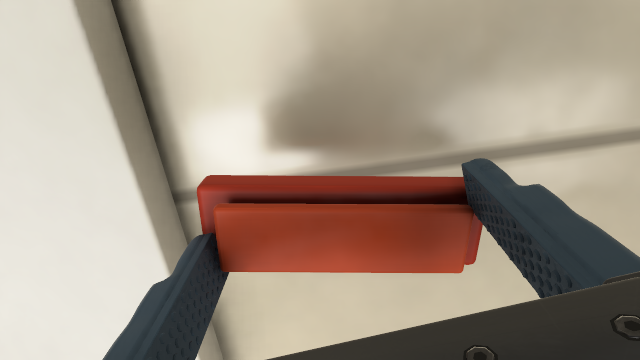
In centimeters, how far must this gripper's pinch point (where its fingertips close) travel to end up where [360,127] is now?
8.6

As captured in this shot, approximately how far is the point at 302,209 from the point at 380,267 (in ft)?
0.133

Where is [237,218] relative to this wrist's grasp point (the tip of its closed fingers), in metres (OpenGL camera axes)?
(-0.039, 0.002, 0.012)

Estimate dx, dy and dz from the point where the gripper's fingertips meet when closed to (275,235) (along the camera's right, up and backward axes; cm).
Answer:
(-2.5, -0.5, 1.0)

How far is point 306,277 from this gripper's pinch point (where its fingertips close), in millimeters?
129

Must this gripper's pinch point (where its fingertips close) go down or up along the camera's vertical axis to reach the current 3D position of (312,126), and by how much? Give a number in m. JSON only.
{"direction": "up", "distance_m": 0.049}

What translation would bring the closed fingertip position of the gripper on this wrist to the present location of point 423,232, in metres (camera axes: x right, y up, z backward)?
(0.033, -0.004, 0.011)

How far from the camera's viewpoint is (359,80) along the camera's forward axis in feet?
0.688

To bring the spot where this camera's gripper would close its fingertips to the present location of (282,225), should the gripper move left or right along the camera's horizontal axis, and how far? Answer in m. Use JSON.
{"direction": "left", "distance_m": 0.022}

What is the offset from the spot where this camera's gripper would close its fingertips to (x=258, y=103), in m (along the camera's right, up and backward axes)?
(-0.044, 0.062, -0.065)

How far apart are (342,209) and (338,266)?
0.026 metres

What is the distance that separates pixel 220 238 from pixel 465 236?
96 mm

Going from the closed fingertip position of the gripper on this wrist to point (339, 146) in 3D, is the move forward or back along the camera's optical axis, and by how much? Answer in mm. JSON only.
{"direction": "forward", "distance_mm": 74}

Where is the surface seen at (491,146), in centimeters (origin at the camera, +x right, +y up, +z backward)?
(10.5, 2.1, -22.4)

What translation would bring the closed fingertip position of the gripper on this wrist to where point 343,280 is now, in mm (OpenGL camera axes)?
(10, -57, -116)

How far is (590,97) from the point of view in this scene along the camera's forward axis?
0.211 m

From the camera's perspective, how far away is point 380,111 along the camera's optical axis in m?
0.217

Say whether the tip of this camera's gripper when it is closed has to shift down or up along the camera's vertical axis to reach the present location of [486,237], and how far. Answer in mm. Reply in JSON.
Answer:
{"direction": "down", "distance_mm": 23}

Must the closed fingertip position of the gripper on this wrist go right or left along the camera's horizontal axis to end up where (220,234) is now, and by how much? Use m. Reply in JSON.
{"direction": "left", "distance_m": 0.046}

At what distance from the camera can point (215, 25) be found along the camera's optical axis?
0.655 feet
